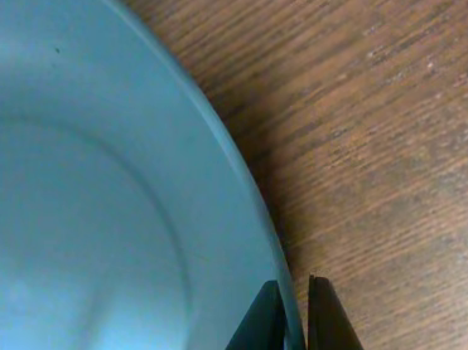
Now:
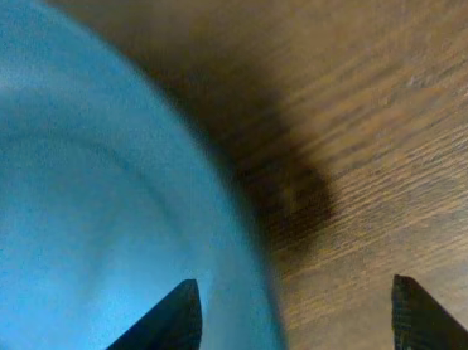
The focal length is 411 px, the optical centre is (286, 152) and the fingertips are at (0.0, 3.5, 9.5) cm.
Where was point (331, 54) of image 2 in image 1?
[286, 26]
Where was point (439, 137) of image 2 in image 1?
[400, 113]
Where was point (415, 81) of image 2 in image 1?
[375, 52]
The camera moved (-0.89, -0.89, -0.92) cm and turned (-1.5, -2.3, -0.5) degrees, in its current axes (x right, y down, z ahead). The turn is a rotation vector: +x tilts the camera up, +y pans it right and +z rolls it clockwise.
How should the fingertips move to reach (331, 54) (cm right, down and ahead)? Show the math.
In image 1: (286, 26)
Lens distortion: small
Without the rotation = (286, 26) rotated by (1.5, 2.3, 0.5) degrees = (304, 14)
Disparity in y = 14 - 54 = -40 px
Pixels from centre = 14 - 152 = -138 px
Depth = (focal length × move down - pixels from centre × move ahead) / disparity = (411 × (-0.89) - (-138) × (-0.92)) / (-40) = (-365.79 - 126.96) / (-40) = -492.75 / (-40) = 12.3 cm
Right of the camera = (x - centre x) × depth / focal length = (331 - 286) × 12.3 / 411 = 1.3 cm
Down from the camera = (y - centre y) × depth / focal length = (54 - 152) × 12.3 / 411 = -2.9 cm
From the fingertips = (right, down, depth) - fingertips = (1.3, -2.9, 12.3) - (0.0, 3.5, 9.5) = (1.3, -6.4, 2.8) cm
Between the fingers? no
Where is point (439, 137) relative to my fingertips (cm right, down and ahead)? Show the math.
In image 1: (400, 113)
Lens distortion: small
Without the rotation = (400, 113) rotated by (1.5, 2.3, 0.5) degrees = (419, 103)
Disparity in y = 103 - 137 = -34 px
Pixels from centre = 103 - 152 = -49 px
Depth = (focal length × move down - pixels from centre × move ahead) / disparity = (411 × (-0.89) - (-49) × (-0.92)) / (-34) = (-365.79 - 45.08) / (-34) = -410.87 / (-34) = 12.1 cm
Right of the camera = (x - centre x) × depth / focal length = (439 - 286) × 12.1 / 411 = 4.5 cm
Down from the camera = (y - centre y) × depth / focal length = (137 - 152) × 12.1 / 411 = -0.4 cm
From the fingertips = (right, down, depth) - fingertips = (4.5, -0.4, 12.1) - (0.0, 3.5, 9.5) = (4.5, -3.9, 2.6) cm
Between the fingers? no
